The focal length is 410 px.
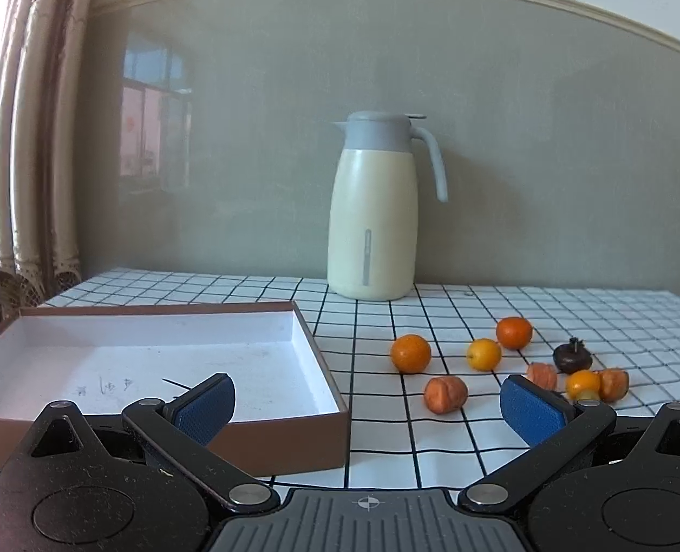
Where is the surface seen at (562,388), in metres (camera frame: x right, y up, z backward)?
(0.221, -0.113, -0.351)

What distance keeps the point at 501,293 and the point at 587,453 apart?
24.36 inches

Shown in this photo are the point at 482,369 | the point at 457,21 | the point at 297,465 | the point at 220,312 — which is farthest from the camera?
the point at 457,21

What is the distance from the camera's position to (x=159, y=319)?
0.405 meters

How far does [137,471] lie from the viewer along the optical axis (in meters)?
0.063

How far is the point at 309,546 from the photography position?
0.049 m

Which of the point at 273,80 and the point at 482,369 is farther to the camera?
the point at 273,80

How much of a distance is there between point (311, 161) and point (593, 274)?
0.582m

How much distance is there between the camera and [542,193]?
0.662 metres

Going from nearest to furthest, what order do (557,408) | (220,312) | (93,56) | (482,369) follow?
(557,408)
(482,369)
(220,312)
(93,56)

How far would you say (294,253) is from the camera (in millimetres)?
718

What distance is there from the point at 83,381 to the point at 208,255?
1.413 feet

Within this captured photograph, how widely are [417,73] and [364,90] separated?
9.8 centimetres

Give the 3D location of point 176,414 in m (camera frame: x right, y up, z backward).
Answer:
(-0.044, -0.036, -0.097)

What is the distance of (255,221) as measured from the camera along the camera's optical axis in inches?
27.95

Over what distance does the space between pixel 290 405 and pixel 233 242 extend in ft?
1.493

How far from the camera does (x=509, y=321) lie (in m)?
0.436

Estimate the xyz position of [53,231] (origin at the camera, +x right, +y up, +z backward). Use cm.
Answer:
(-56.2, 8.8, -64.3)

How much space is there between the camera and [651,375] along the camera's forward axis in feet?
1.155

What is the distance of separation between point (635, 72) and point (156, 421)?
927 millimetres

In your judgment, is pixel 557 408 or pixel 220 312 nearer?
pixel 557 408

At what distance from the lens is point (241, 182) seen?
2.282 feet
